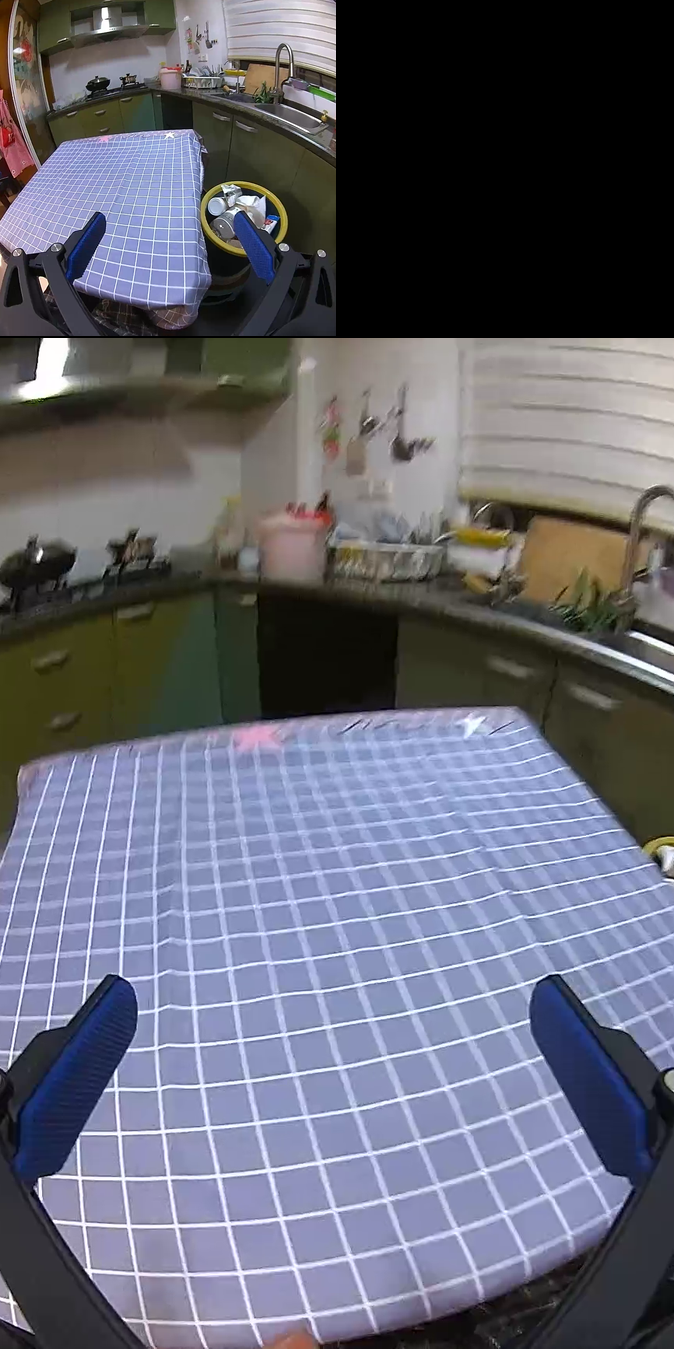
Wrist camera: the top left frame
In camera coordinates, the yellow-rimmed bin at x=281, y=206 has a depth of 33.3 centimeters.
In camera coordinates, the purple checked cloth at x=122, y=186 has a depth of 38.9 centimeters.
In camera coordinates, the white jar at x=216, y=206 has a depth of 37.8 centimeters.
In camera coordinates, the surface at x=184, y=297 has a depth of 17.1 centimeters.
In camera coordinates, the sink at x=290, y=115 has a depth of 66.5 centimeters.
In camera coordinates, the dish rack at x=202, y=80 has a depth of 126.3 centimeters.
